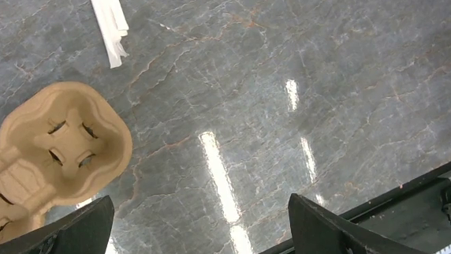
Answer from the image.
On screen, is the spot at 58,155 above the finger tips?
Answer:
Yes.
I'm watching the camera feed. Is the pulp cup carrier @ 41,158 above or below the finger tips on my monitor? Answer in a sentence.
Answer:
In the picture, the pulp cup carrier @ 41,158 is above the finger tips.
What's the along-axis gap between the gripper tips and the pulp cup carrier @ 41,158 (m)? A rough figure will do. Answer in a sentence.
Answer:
The gripper's remaining advance to be level with the pulp cup carrier @ 41,158 is 0.12 meters.
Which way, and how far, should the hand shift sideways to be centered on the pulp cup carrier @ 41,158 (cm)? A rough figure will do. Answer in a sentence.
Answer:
The sideways correction needed to align the end effector with the pulp cup carrier @ 41,158 is 16 centimeters left.
